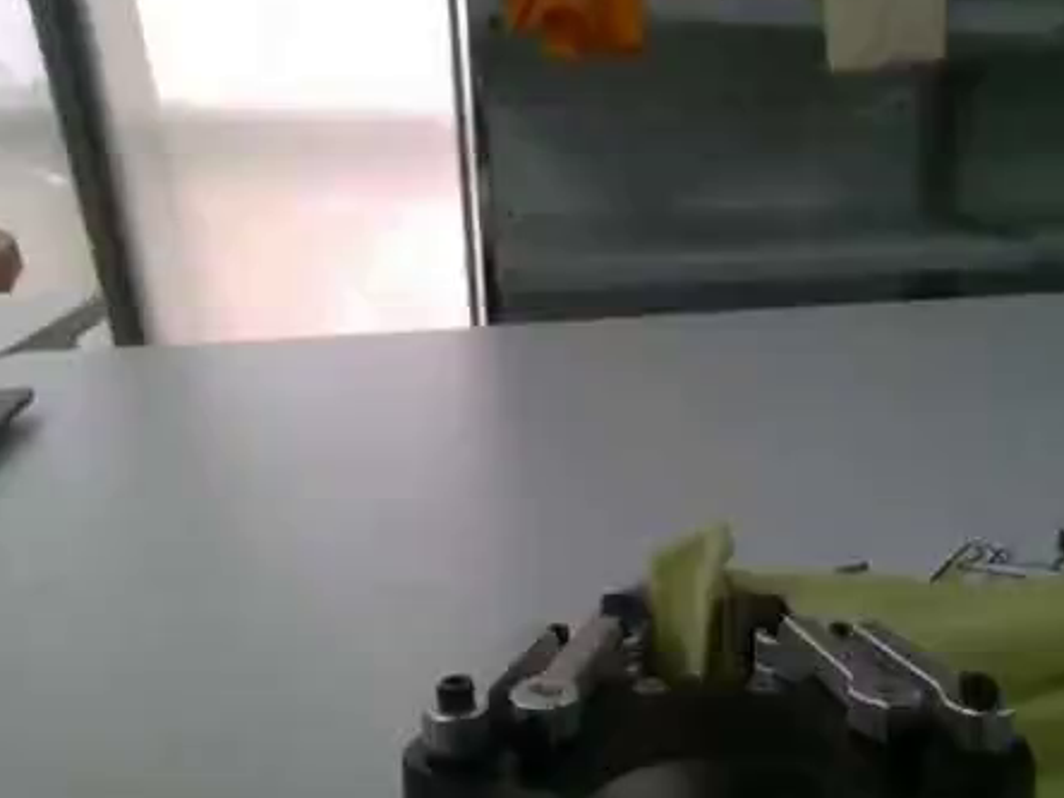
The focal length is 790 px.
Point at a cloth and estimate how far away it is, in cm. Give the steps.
Position in the image: (576, 3)
Edge pixels: (504, 10), (643, 10)
Span in pixels = 643 - 504 = 139 px
True span ≈ 18.1 cm
Depth = focal length * true span / span in pixels = 790 * 18.1 / 139 = 102.9 cm
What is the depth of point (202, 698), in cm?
23.0
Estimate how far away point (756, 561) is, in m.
0.301
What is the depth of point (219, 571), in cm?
29.3
